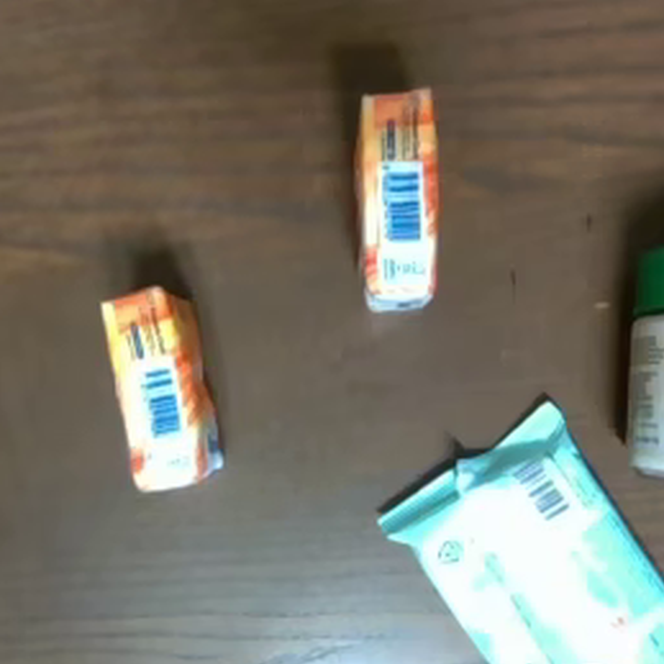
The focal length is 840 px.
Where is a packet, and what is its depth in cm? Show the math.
Pixel: (511, 529)
Endpoints: (480, 650), (638, 546)
Apparent size = √((638 − 480)² + (650 − 546)²) = 189 px
Actual size ≈ 7.5 cm
Distance from the camera = focal length × actual size / apparent size = 840 × 7.5 / 189 = 33.3 cm
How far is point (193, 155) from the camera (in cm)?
36.0
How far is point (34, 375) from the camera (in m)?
0.369
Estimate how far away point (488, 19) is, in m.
0.347
